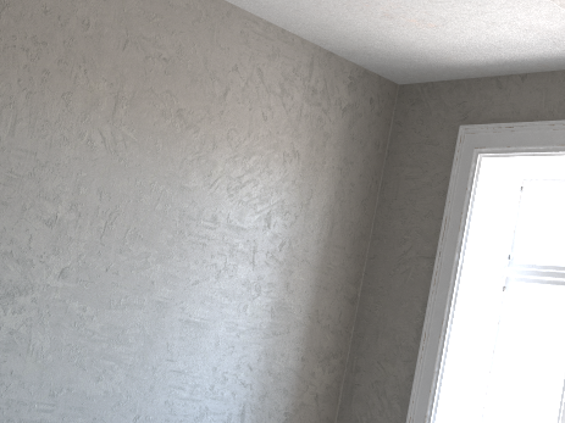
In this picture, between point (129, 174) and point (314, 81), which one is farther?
point (314, 81)

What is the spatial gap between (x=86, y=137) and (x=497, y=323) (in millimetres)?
2776

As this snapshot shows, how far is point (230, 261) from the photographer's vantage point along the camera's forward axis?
657 cm

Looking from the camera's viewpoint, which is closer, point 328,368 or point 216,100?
point 216,100

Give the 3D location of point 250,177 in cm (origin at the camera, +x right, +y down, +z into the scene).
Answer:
(-19, -20, 666)

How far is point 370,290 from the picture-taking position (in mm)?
7191

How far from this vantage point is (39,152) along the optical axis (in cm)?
580

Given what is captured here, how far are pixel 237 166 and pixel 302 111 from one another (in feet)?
2.04

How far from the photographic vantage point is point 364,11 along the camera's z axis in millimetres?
6185

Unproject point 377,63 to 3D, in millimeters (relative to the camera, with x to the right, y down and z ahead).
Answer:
(625, -962, 7107)

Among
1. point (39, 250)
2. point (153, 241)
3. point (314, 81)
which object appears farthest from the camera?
point (314, 81)

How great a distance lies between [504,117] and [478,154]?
28 cm

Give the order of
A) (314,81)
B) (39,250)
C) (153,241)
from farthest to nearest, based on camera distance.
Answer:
(314,81)
(153,241)
(39,250)

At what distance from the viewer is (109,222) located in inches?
238

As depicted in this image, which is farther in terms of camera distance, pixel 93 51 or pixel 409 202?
pixel 409 202

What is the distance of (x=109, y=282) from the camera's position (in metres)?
6.05

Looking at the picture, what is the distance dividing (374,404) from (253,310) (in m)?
1.02

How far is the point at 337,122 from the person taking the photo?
7.11 meters

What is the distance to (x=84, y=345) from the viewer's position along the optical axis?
19.6 feet

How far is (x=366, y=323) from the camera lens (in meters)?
7.14

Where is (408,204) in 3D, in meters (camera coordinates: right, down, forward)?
(0.83, -0.05, 7.12)

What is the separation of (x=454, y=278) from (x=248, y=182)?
54.9 inches

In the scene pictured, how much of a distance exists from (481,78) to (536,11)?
1.31m
